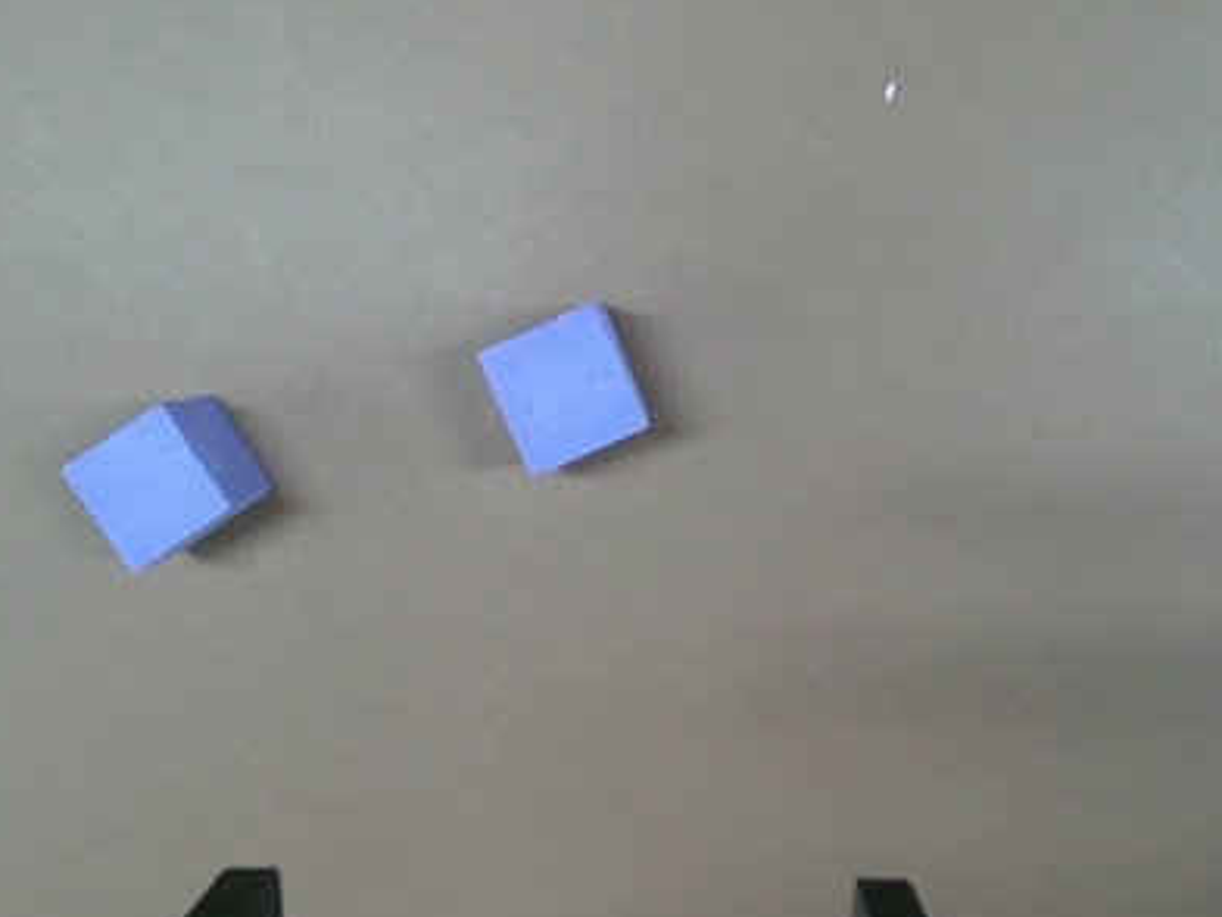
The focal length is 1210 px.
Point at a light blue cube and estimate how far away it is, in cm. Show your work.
Pixel: (173, 475)
Edge pixels: (100, 522), (239, 432)
Size in pixels = sqrt((239 - 100)^2 + (522 - 432)^2) = 166 px
Actual size ≈ 7.8 cm
Distance from the camera = focal length * actual size / size in pixels = 1210 * 7.8 / 166 = 56.9 cm
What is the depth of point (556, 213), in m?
0.595
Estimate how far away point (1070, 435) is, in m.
0.605
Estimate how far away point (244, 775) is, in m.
0.644
